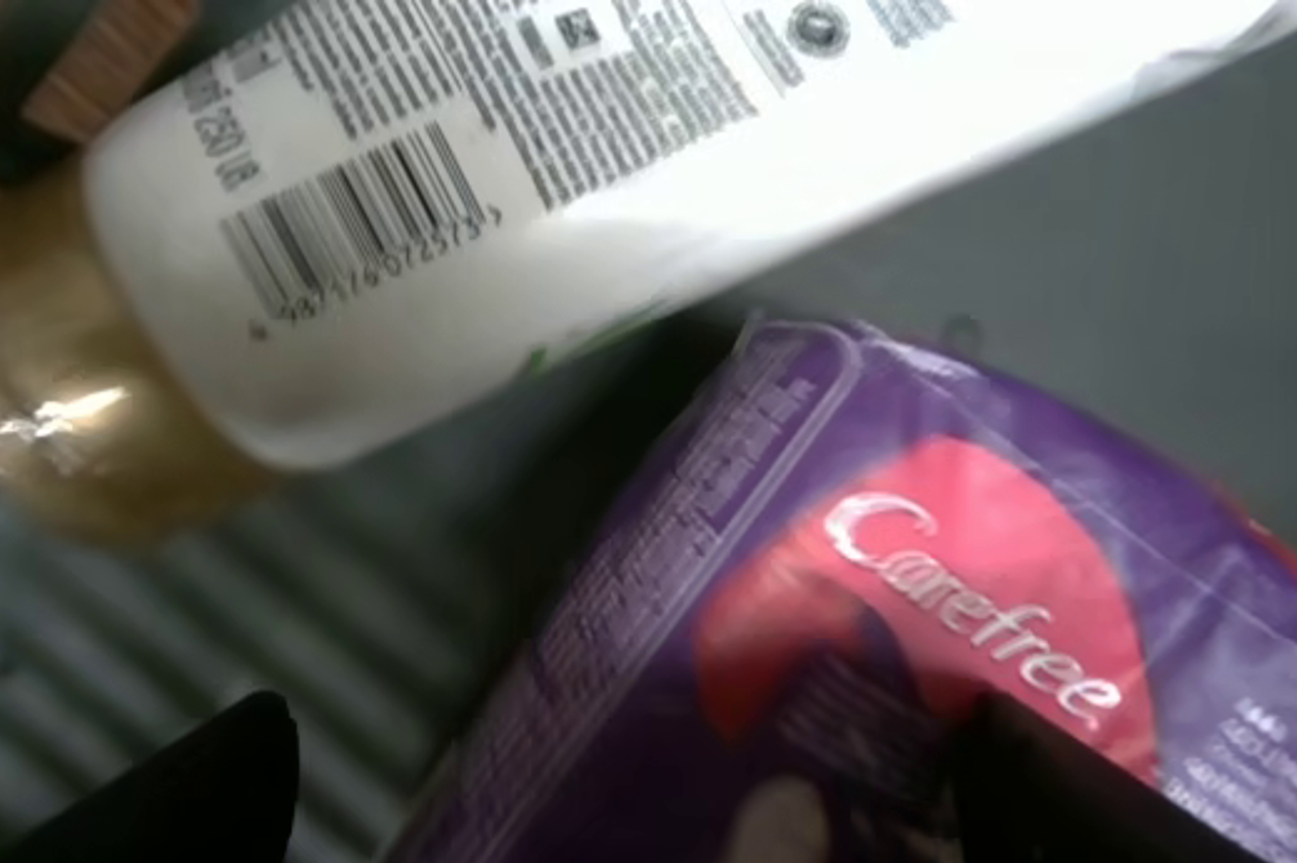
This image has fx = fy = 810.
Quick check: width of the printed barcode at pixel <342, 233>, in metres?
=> 0.013 metres
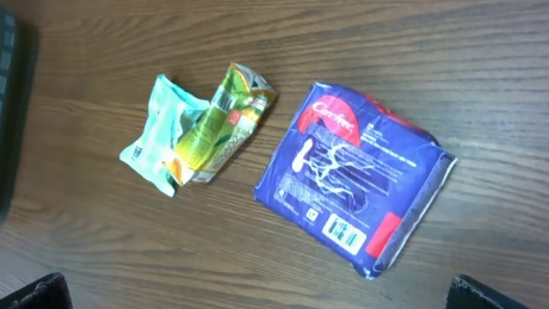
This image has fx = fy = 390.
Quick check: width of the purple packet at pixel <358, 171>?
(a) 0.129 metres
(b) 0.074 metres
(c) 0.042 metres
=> a
